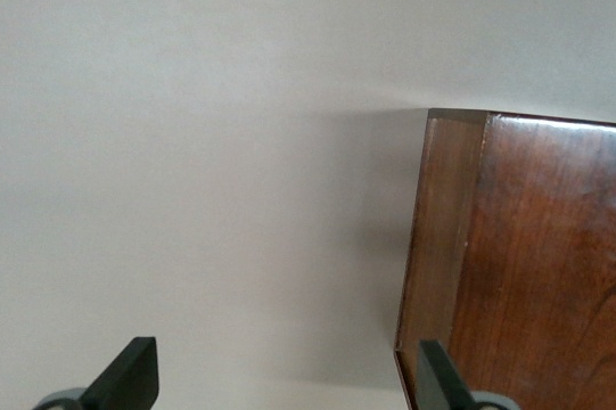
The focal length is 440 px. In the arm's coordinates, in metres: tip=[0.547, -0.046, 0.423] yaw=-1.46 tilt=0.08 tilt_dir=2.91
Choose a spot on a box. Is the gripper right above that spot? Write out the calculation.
Box: at (561, 283)
Where the gripper would land: (315, 189)
Offset right in the picture ≈ 0.220 m
Offset up in the picture ≈ -0.054 m
Picture right, in the arm's axes = (cos(yaw), sin(yaw)) = (cos(-1.46), sin(-1.46)) = (0.111, -0.994)
Picture up, in the arm's axes = (-sin(yaw), cos(yaw)) = (0.994, 0.111)
Move = offset right × picture right + offset up × picture up = 0.220 × (0.111, -0.994) + (-0.054) × (0.994, 0.111) = (-0.029, -0.225) m
Goal = tip + move = (0.547, -0.046) + (-0.029, -0.225) = (0.518, -0.271) m
Length of the move = √((-0.029)² + (-0.225)²) = 0.227 m
Lined up (within 0.02 m)? 0.227 ≥ 0.02, so no
